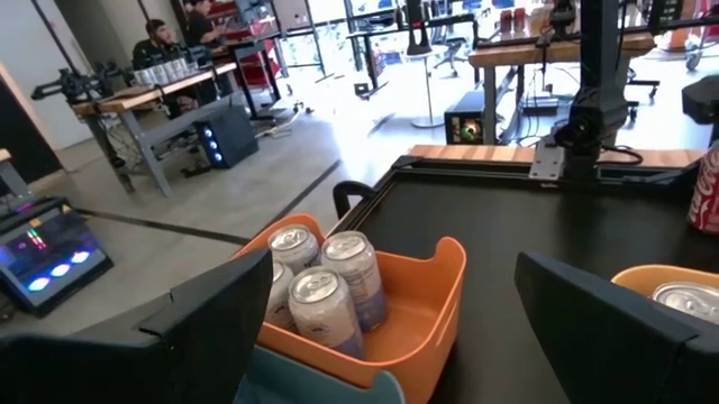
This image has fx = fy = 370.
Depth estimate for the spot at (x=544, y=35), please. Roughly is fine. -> The spot at (x=544, y=35) has a depth from the camera of 1.78 meters.
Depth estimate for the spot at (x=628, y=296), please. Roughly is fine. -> The spot at (x=628, y=296) has a depth from the camera of 0.08 meters.
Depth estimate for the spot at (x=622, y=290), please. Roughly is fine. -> The spot at (x=622, y=290) has a depth from the camera of 0.08 meters.
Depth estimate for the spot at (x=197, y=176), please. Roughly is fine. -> The spot at (x=197, y=176) has a depth from the camera of 3.54 meters.
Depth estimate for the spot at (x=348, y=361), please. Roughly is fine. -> The spot at (x=348, y=361) has a depth from the camera of 0.33 meters.
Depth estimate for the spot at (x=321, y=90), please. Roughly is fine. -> The spot at (x=321, y=90) has a depth from the camera of 5.09 meters.
